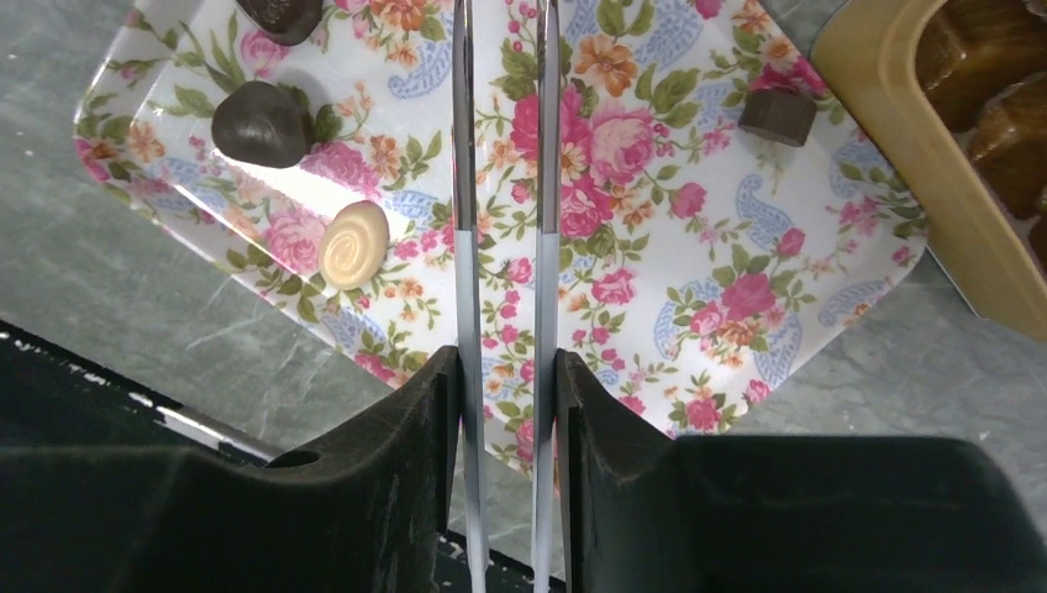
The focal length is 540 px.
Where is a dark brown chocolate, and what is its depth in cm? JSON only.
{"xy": [263, 122], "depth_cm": 19.1}
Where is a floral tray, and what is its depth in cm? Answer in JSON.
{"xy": [743, 237], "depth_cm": 24.0}
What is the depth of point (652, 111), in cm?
21.7
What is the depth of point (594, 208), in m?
0.230
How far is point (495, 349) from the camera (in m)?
0.255
